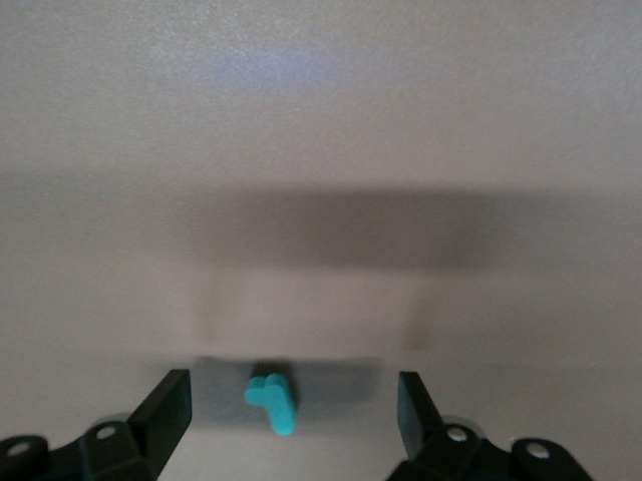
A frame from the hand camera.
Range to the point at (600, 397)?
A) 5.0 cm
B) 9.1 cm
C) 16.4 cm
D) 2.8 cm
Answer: C
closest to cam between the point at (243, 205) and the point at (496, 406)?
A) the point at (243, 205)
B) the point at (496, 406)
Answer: A
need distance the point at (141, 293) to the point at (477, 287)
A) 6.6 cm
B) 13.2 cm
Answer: B
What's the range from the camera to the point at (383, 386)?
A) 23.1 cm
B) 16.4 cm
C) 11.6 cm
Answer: B
